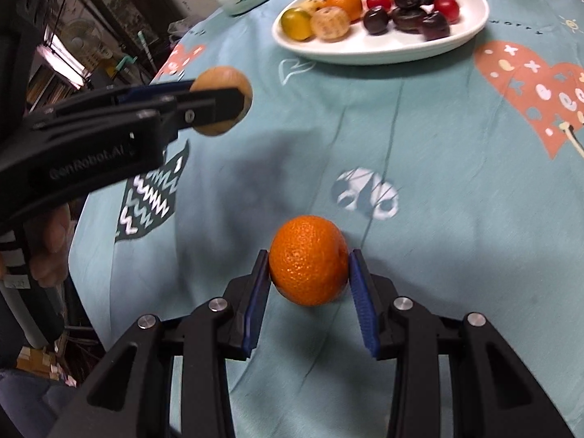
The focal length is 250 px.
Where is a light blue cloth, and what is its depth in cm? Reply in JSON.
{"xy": [433, 176], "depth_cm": 14.9}
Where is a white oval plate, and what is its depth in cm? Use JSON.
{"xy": [361, 51], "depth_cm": 16.9}
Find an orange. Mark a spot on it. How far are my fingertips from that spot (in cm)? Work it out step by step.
Where the fingertips would meet: pixel (314, 262), depth ≈ 12.9 cm
Orange: pixel (309, 255), depth ≈ 10.5 cm
Ahead = object depth - fingertip depth = 10.5 - 12.9 = -2.4 cm
Right of the fingertips ≈ -0.2 cm
Down from the fingertips ≈ -1.0 cm
Straight-line distance = sqrt(ahead^2 + right^2 + down^2) = sqrt((-2.4)^2 + (-0.2)^2 + (-1.0)^2) = 2.6 cm
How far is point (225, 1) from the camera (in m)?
0.389
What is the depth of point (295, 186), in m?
0.183
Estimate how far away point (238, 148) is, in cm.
22.3
